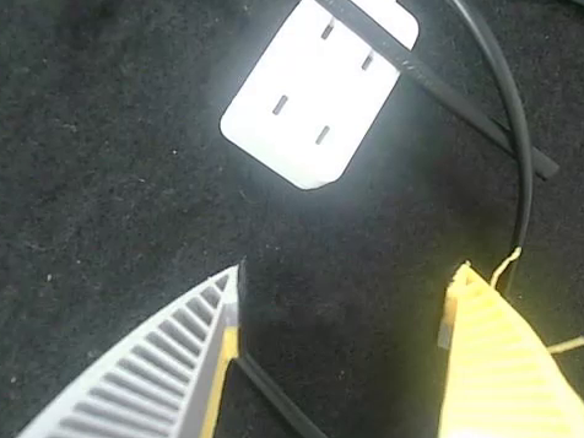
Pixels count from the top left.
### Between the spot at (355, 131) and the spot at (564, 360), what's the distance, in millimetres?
100 millimetres

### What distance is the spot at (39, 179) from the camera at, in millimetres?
134 millimetres

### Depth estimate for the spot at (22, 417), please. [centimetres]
13.4 centimetres

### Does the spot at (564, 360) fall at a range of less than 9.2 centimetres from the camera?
nope

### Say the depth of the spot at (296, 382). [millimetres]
149 millimetres

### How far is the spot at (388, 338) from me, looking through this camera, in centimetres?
15.6 centimetres

